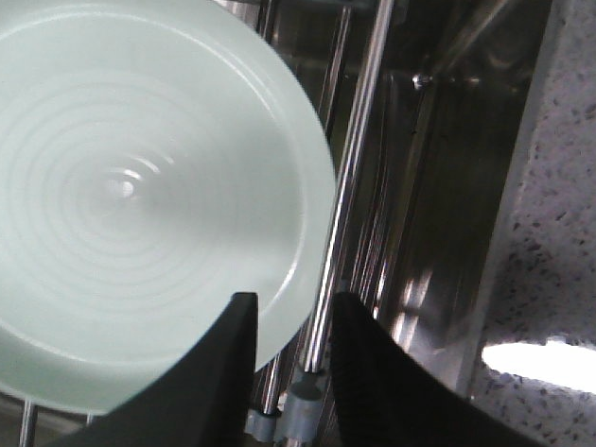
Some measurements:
**Question:** camera to point 25,87 distance pls
(Unit: mm)
**Answer:** Depth: 195 mm.

**Question:** If I'm looking through this camera, how far away is point 155,136 in mm?
**Answer:** Estimated at 191 mm.

**Question:** Is point 214,353 farther from the camera than point 164,88, or is it the other way around?
**Answer:** Point 164,88, it's more distant.

**Question:** How much distance separates the camera from point 135,266 in mm?
**Answer:** Roughly 201 mm from the viewpoint.

**Question:** Point 25,87 is how far from point 135,266 in mm?
**Answer:** It's about 89 mm.

**Question:** How much distance lies between point 26,303 and point 214,353, point to point in mm?
**Answer:** ~157 mm

